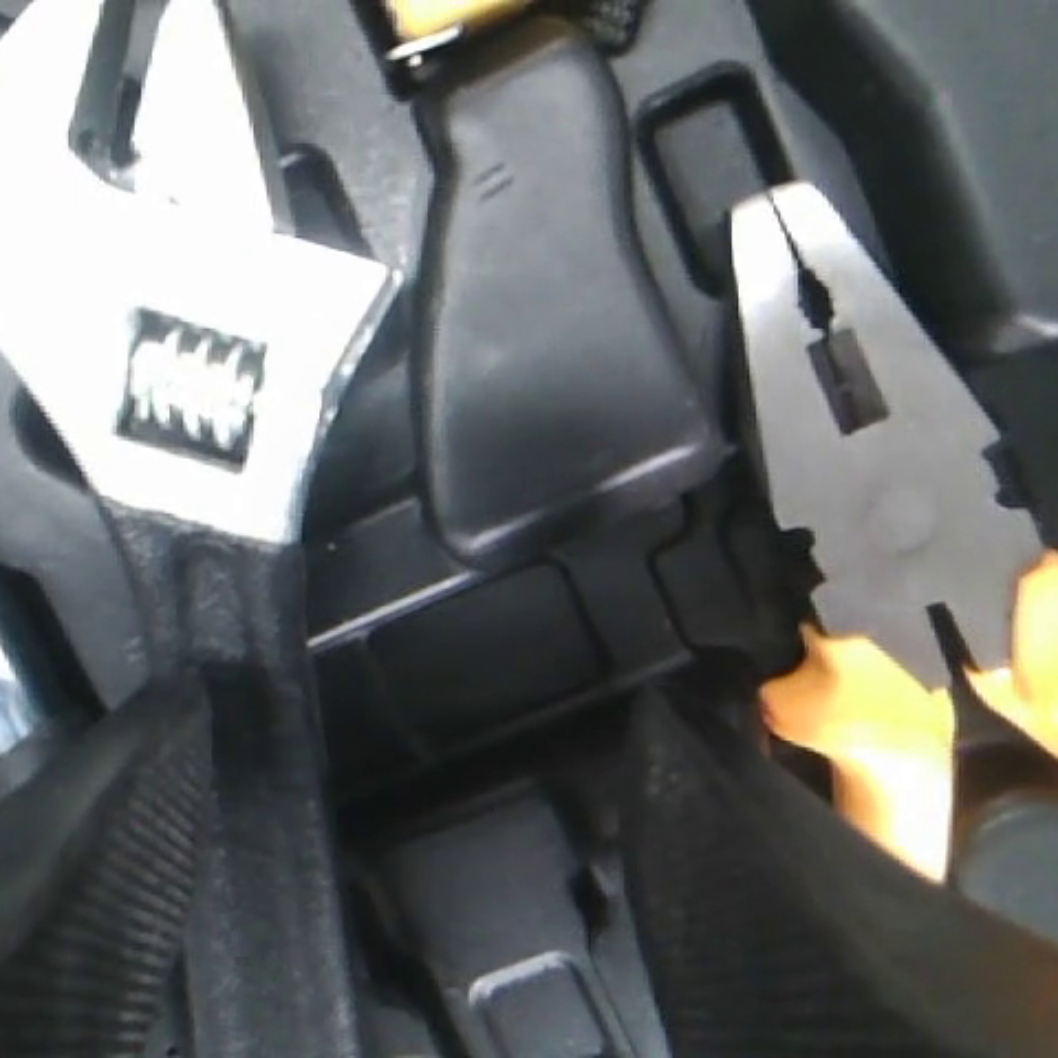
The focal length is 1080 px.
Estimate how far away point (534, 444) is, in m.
0.121
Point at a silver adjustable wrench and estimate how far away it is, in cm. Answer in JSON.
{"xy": [188, 340], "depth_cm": 11.2}
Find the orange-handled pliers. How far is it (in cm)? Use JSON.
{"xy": [873, 435], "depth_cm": 12.5}
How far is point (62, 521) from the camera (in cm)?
13.1
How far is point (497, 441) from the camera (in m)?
0.122
